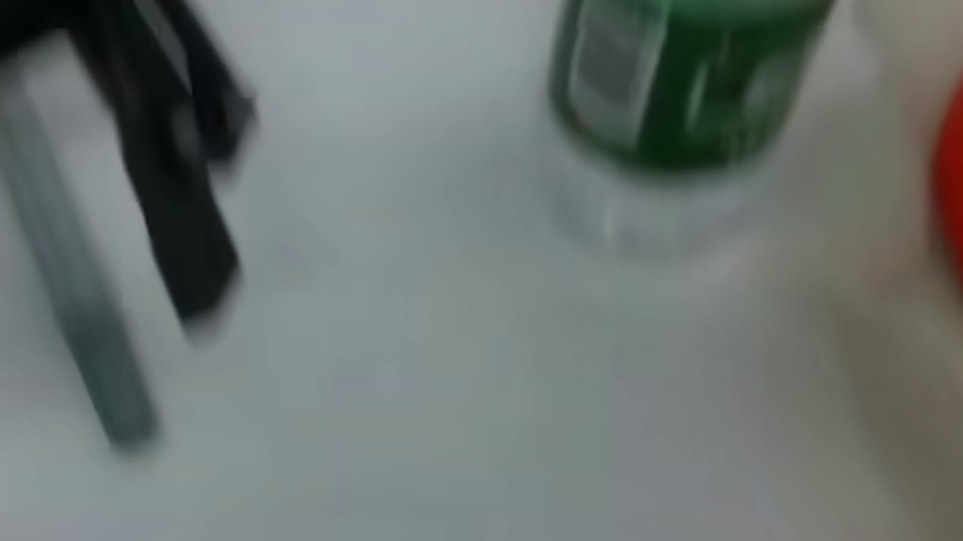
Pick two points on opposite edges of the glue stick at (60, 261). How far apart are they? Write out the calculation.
Actual span ~ 1.5 cm
Endpoints: (38, 270), (92, 249)
Apparent span = sqrt((92 - 38)**2 + (270 - 249)**2) = 58 px
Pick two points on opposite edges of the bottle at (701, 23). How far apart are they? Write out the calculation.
Actual span ~ 5.4 cm
Endpoints: (566, 0), (816, 44)
Apparent span = sqrt((816 - 566)**2 + (44 - 0)**2) = 254 px
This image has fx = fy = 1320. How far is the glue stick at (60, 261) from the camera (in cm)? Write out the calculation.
Distance = focal length * actual span / apparent span = 1320 * 1.5 / 58 = 34.1 cm
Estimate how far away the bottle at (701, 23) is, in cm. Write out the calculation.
Distance = focal length * actual span / apparent span = 1320 * 5.4 / 254 = 28.1 cm
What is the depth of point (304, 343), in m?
0.326
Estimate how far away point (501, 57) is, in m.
0.373
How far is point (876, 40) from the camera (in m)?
0.313
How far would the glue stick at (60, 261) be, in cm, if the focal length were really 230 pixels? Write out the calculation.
Distance = focal length * actual span / apparent span = 230 * 1.5 / 58 = 5.9 cm
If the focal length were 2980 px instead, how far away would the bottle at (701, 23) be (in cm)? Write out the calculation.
Distance = focal length * actual span / apparent span = 2980 * 5.4 / 254 = 63.4 cm
